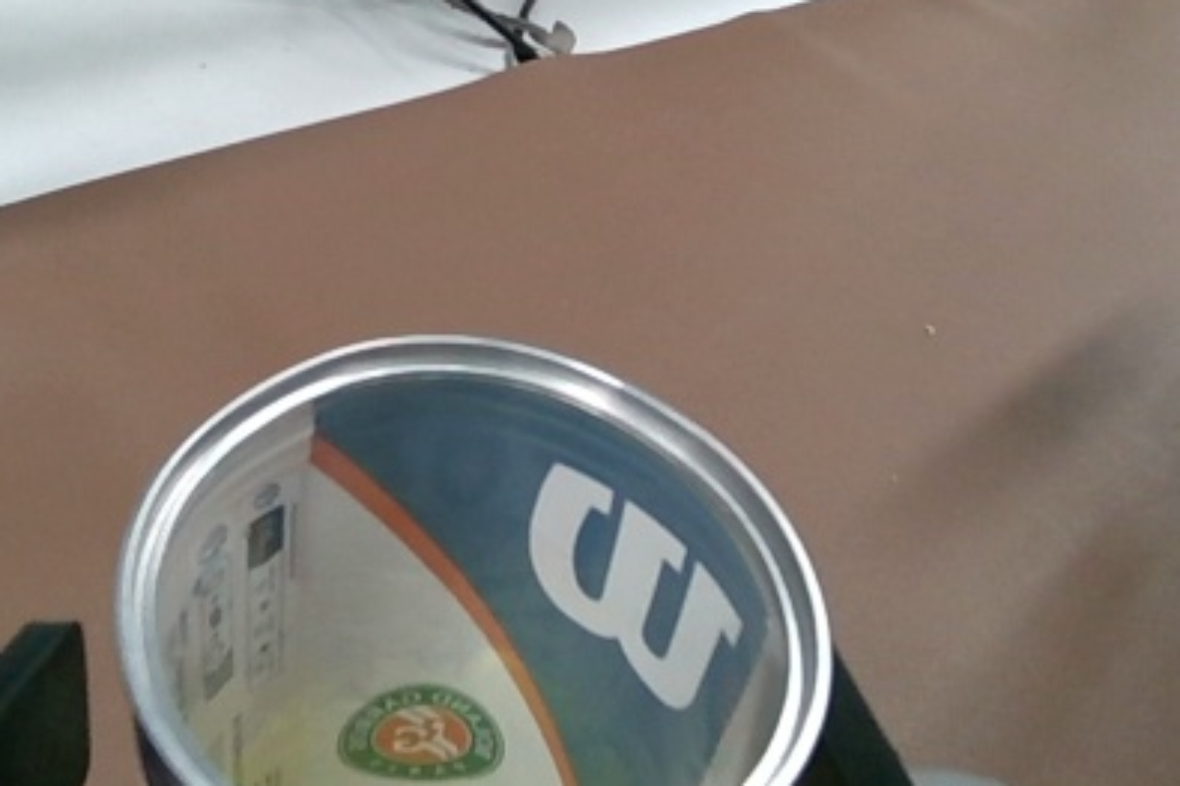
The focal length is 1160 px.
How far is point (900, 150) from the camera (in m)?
0.653
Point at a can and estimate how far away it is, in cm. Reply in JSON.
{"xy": [476, 638], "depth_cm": 16.9}
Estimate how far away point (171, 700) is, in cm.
11.8
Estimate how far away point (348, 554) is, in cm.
16.3
